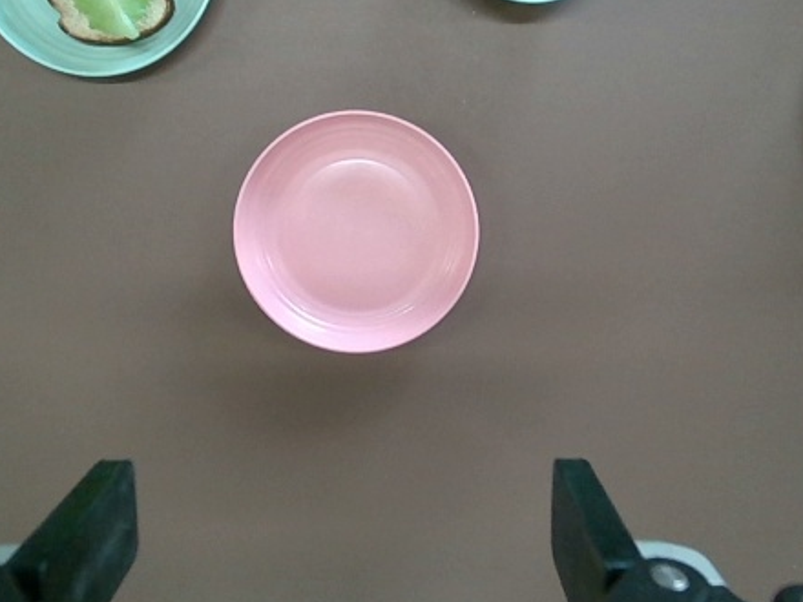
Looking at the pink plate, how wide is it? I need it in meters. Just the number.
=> 0.197
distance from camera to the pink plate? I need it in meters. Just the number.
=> 0.595
